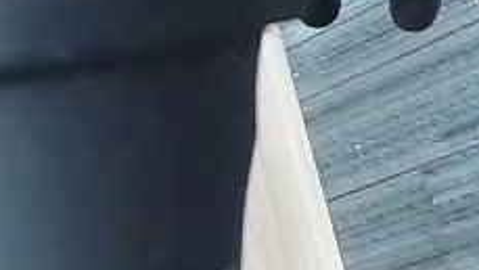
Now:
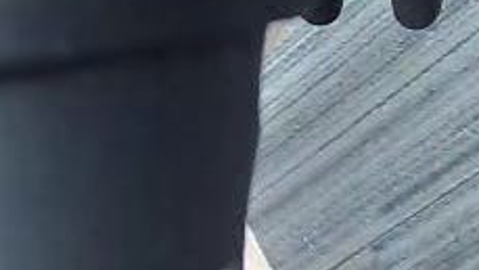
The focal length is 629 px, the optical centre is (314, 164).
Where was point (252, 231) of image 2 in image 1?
[304, 130]
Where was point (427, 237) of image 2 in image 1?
out of view
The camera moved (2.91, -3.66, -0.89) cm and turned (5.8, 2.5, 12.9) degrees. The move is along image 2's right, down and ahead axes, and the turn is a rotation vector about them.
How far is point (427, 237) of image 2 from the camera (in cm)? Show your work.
In image 1: out of view, so can't triangulate
Depth by eye ≈ 63.2 cm
